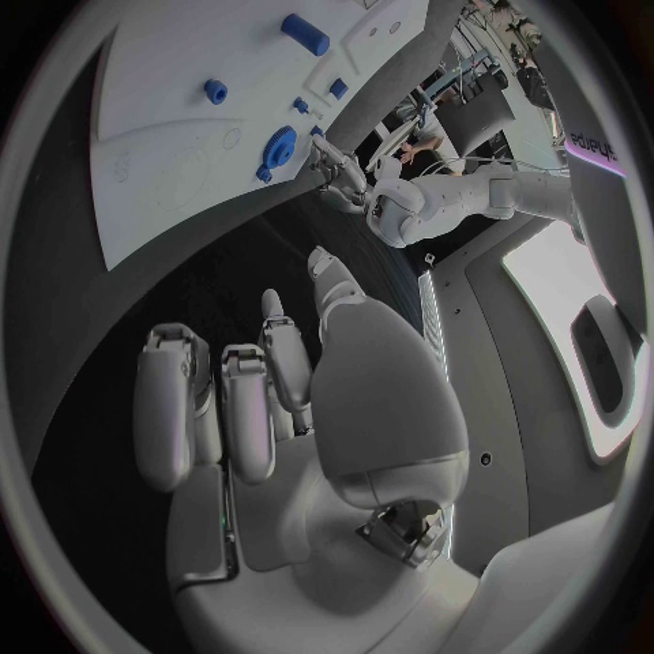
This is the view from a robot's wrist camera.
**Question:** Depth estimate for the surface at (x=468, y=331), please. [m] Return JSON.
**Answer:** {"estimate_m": 1.607}

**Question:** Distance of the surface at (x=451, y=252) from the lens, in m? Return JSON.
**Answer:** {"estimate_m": 2.446}

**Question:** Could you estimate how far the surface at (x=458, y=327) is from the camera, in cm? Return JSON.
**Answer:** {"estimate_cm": 173.2}

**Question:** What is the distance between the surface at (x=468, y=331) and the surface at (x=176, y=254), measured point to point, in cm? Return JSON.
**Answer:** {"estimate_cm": 226.6}

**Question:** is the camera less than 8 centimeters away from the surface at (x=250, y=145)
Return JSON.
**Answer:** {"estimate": false}

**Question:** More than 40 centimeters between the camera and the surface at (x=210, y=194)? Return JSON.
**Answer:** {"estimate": false}

